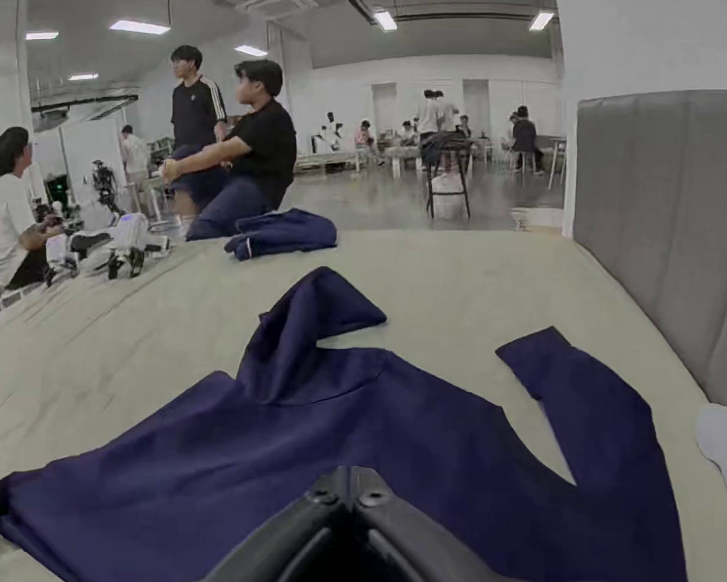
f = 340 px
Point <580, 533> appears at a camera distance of 7 inches.
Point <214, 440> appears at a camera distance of 12 inches.
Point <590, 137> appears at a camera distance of 26 inches.
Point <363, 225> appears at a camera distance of 119 inches.
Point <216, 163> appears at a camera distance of 56 inches.
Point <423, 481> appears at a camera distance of 10 inches.
